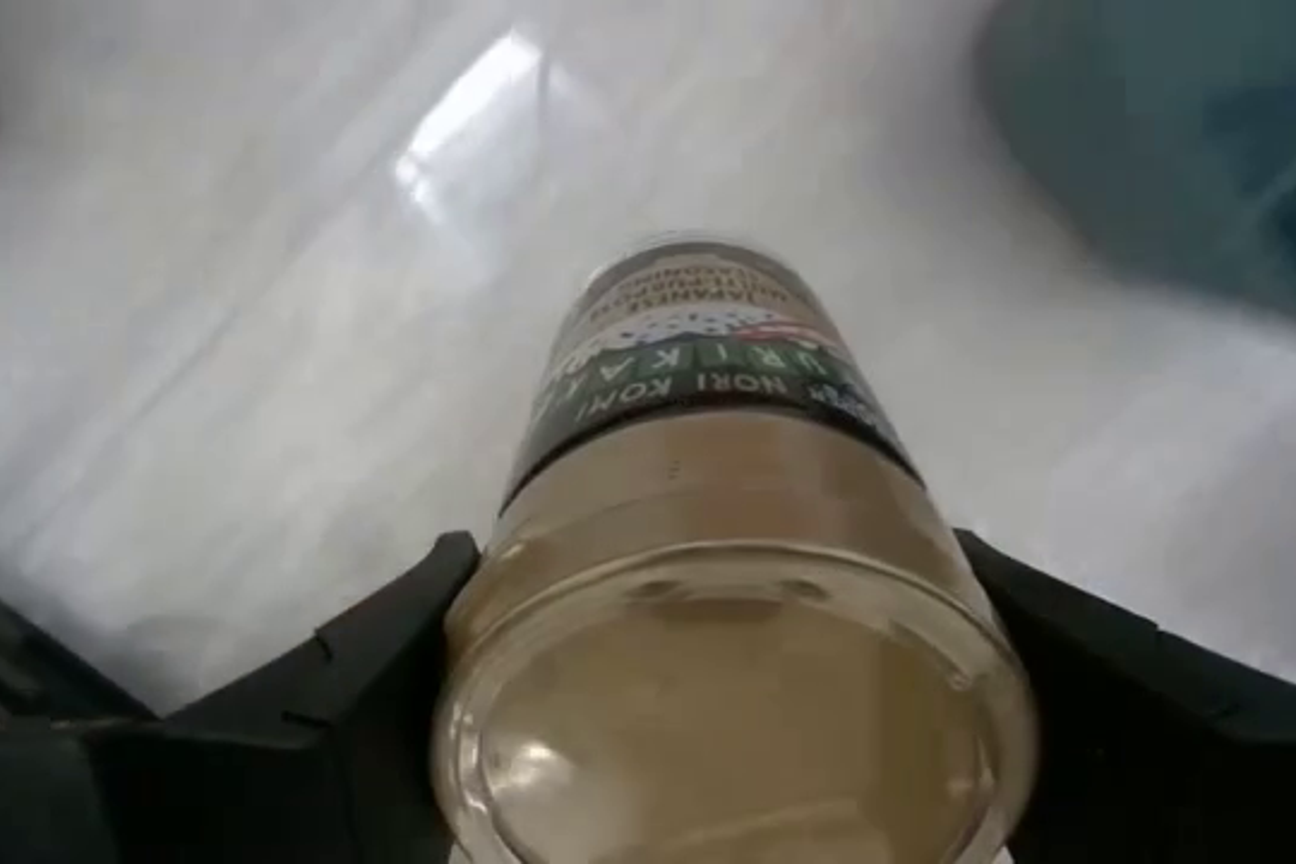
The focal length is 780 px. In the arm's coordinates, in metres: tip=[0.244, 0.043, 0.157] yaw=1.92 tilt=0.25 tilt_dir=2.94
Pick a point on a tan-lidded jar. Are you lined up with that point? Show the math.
Tan-lidded jar: at (735, 692)
Going straight down, the gripper lands at: (705, 574)
Offset right in the image ≈ -0.005 m (as if seen from straight overhead; perspective puts the point's pixel right of the landing spot)
Offset up in the image ≈ 0.002 m
Image right, in the arm's axes = (cos(yaw), sin(yaw)) = (cos(1.92), sin(1.92)) = (-0.342, 0.940)
Image up, in the arm's axes = (-sin(yaw), cos(yaw)) = (-0.940, -0.342)
Move = offset right × image right + offset up × image up = -0.005 × (-0.342, 0.940) + 0.002 × (-0.940, -0.342) = (0.000, -0.005) m
Target = tip + move = (0.244, 0.043) + (0.000, -0.005) = (0.244, 0.038) m
Distance to move = √(0.000² + (-0.005)²) = 0.005 m
Lined up (within 0.02 m)? 0.005 < 0.02, so yes
